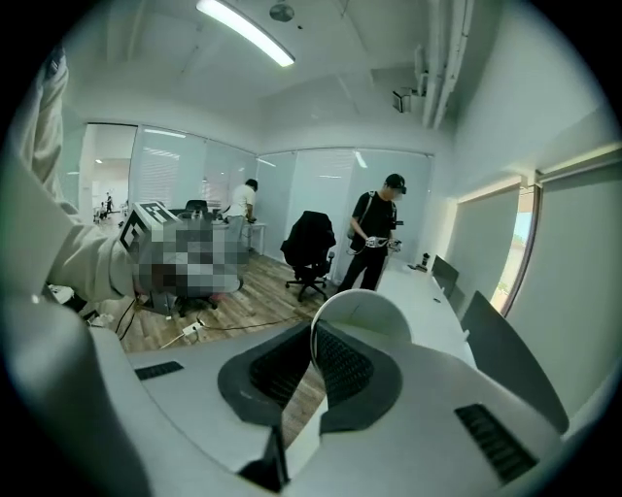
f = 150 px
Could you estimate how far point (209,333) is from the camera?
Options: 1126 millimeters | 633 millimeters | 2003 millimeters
1126 millimeters
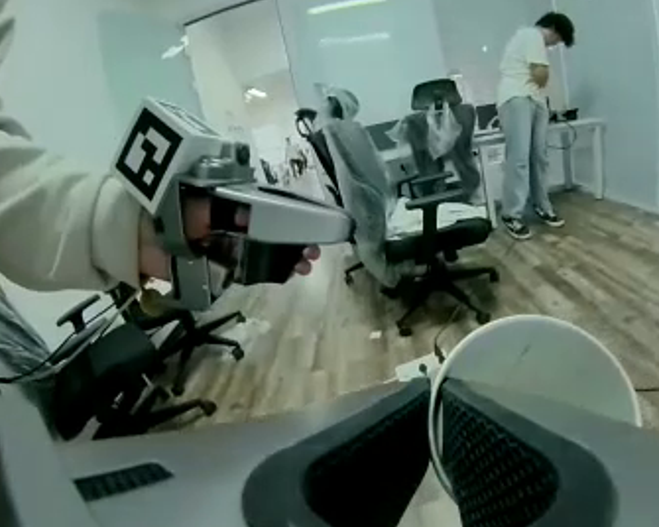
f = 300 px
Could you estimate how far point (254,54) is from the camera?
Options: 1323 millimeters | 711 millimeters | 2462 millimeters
2462 millimeters
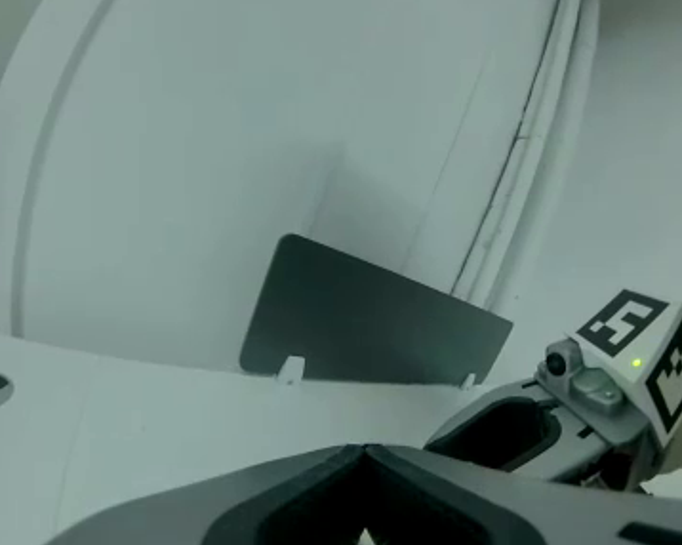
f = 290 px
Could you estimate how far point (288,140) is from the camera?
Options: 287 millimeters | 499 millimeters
499 millimeters
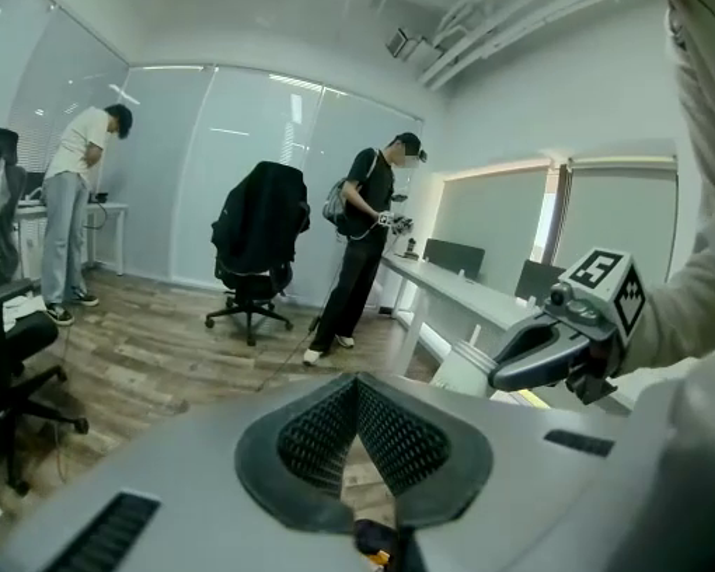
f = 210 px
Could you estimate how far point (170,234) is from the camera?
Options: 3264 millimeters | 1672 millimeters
1672 millimeters
